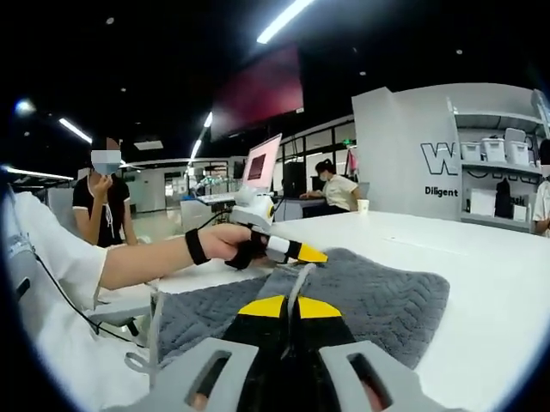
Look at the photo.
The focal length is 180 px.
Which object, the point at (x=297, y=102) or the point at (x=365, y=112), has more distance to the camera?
point at (x=365, y=112)
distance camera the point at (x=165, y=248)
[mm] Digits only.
263
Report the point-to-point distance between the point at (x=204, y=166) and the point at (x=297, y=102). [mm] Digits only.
5255
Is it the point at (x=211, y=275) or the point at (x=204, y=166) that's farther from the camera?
point at (x=204, y=166)
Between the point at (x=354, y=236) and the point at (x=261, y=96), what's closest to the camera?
point at (x=354, y=236)
